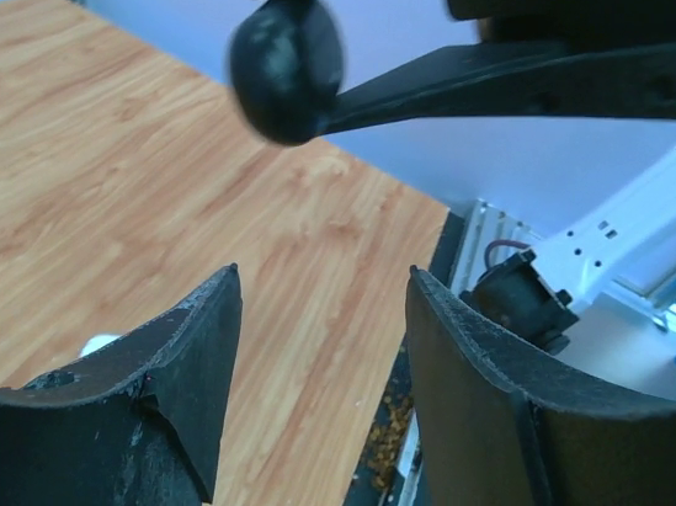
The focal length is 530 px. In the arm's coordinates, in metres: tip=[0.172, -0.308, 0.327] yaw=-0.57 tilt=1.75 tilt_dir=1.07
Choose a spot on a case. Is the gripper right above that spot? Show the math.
Case: pixel (286, 65)
Going straight down, the gripper lands: below the image
Error right in the image ≈ -0.025 m
Error up in the image ≈ 0.034 m
Image right, in the arm's axes = (cos(yaw), sin(yaw)) = (cos(-0.57), sin(-0.57)) = (0.842, -0.540)
Image up, in the arm's axes = (-sin(yaw), cos(yaw)) = (0.540, 0.842)
Move = error right × image right + error up × image up = -0.025 × (0.842, -0.540) + 0.034 × (0.540, 0.842) = (-0.003, 0.042) m
Goal = tip + move = (0.172, -0.308) + (-0.003, 0.042) = (0.169, -0.266) m
Length of the move = √((-0.003)² + 0.042²) = 0.042 m
Lined up (within 0.02 m)? 0.042 ≥ 0.02, so no
